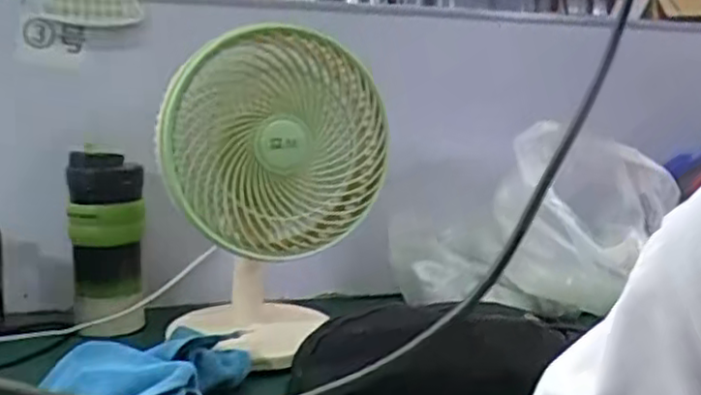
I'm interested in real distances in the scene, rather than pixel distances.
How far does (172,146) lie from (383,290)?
0.454 meters

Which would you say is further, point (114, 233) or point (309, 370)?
point (114, 233)

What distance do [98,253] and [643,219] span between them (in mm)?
669

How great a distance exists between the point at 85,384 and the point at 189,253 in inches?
15.63

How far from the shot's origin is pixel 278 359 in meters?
0.717

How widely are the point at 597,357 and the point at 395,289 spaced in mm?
760

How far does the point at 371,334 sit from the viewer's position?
63.4 centimetres

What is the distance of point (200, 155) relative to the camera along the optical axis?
657 mm

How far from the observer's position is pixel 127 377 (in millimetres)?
532

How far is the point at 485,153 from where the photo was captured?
1.075 m

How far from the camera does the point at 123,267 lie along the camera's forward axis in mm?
831

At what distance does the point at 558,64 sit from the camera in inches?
48.09

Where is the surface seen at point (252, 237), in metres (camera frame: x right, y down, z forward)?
(-0.102, 0.042, 0.717)

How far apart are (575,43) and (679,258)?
1103mm

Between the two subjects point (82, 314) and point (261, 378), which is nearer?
point (261, 378)

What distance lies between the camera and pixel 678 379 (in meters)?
0.221

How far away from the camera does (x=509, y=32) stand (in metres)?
1.123

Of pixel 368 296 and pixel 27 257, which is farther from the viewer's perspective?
pixel 368 296

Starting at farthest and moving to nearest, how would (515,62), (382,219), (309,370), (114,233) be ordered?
(515,62) > (382,219) > (114,233) > (309,370)

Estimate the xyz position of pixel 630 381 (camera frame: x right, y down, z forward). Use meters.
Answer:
(0.093, 0.061, 0.231)

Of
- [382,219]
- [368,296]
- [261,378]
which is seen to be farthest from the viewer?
[368,296]

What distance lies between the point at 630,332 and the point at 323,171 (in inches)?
19.18

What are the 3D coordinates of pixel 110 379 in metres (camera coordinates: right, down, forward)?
(-0.182, 0.138, 0.526)
